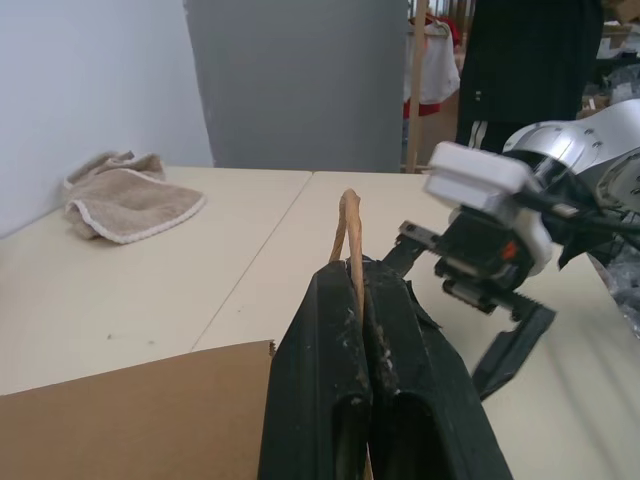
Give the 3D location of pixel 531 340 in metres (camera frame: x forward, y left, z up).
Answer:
(0.204, -0.110, -0.052)

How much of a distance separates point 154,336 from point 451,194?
31.3 centimetres

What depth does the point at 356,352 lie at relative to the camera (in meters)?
0.061

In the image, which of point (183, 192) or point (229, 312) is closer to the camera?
point (229, 312)

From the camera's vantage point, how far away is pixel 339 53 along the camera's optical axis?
89.0cm

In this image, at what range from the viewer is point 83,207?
0.530m

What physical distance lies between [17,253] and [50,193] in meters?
0.134

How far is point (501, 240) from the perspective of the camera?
0.677 feet

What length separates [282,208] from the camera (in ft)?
1.917

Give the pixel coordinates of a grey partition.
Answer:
(301, 81)

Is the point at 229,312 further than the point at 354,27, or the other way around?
the point at 354,27

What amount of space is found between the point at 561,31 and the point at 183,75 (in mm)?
851

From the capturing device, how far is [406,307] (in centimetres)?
6.9

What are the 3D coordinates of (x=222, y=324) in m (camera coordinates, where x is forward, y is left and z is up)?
(0.383, 0.095, -0.081)

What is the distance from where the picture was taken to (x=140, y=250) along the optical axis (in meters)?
0.512

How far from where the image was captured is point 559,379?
305mm

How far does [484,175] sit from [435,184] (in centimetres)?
2.3

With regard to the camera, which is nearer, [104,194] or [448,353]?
[448,353]
